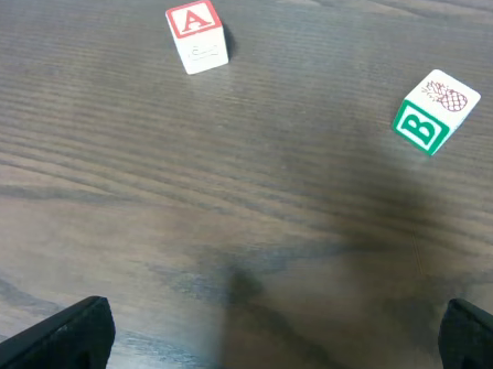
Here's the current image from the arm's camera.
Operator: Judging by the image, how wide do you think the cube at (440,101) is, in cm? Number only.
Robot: 3.1
